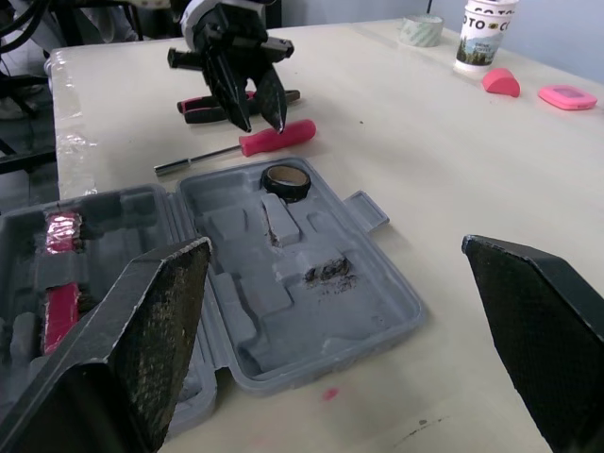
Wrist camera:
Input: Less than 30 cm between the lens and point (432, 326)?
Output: yes
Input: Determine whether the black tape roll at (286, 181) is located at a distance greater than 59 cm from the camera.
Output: no
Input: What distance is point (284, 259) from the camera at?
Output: ~26.2 cm
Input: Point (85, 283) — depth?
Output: ~24.2 cm
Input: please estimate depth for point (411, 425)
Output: ~18.8 cm
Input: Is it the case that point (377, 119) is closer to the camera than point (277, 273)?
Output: no
